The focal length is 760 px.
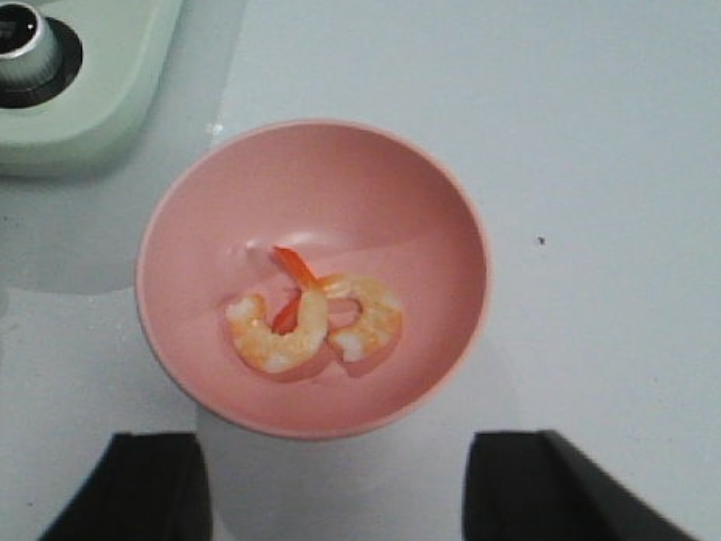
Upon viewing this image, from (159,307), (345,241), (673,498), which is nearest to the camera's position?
(159,307)

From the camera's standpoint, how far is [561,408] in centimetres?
32.3

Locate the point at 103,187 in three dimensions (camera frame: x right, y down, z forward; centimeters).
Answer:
(-12.6, -4.1, 37.0)

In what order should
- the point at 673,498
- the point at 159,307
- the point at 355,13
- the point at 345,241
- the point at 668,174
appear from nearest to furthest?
the point at 159,307
the point at 673,498
the point at 345,241
the point at 668,174
the point at 355,13

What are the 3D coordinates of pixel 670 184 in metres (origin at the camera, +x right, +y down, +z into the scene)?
(0.148, -0.041, 0.374)

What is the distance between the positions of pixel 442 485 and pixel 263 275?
0.116m

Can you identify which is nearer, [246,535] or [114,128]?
[246,535]

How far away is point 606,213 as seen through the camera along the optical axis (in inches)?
14.41

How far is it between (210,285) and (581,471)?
24.3 cm

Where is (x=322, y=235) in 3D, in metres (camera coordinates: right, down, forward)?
(-0.017, -0.016, 0.343)

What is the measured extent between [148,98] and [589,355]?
0.224 metres

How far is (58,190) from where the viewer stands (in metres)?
0.369

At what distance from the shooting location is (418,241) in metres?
0.326

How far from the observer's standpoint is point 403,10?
0.425 meters

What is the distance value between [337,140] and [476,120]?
0.328 feet

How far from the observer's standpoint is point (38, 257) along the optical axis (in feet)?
1.159

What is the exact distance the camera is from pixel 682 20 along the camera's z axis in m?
0.422

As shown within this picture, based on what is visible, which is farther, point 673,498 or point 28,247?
point 28,247

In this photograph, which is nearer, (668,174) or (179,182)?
(179,182)

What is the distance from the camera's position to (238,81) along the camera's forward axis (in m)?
0.400

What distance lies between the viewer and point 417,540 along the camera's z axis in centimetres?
29.8

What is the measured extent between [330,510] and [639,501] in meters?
0.232

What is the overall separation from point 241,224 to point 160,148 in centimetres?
8.2
